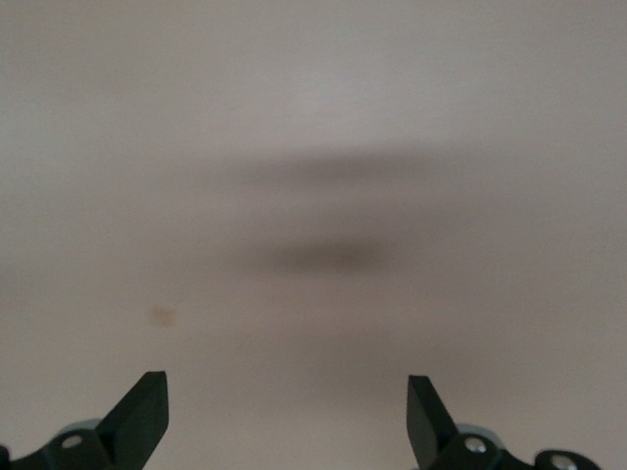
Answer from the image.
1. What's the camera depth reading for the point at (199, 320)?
49.5 cm
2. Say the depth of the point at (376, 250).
45.3 cm
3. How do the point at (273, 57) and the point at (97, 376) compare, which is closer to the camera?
The point at (273, 57)
